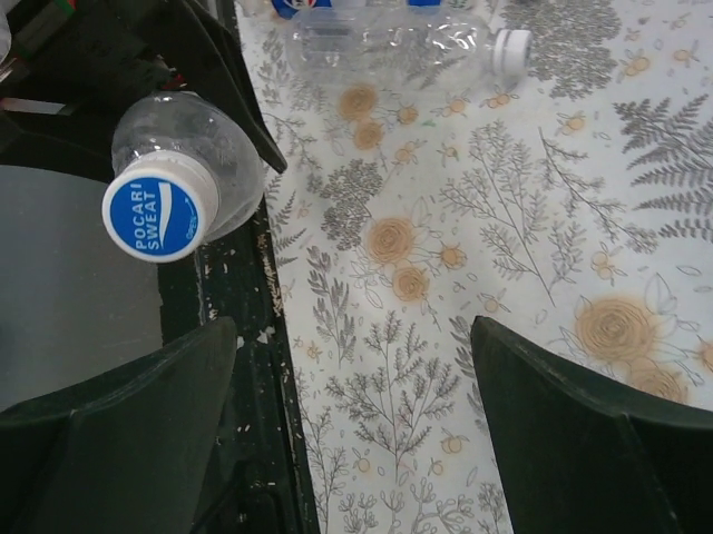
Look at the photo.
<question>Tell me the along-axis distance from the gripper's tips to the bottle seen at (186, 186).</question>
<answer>18 millimeters</answer>
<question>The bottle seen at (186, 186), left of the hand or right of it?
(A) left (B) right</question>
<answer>A</answer>
